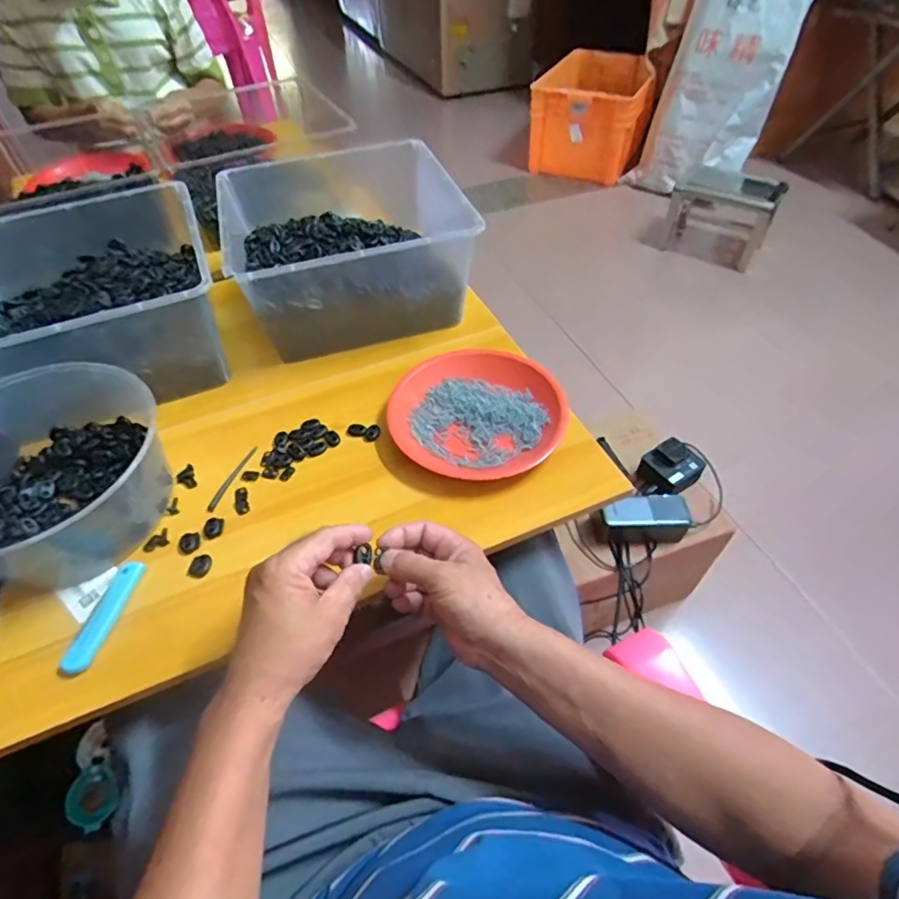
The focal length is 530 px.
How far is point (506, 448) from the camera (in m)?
0.58
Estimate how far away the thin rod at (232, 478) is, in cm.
56.9
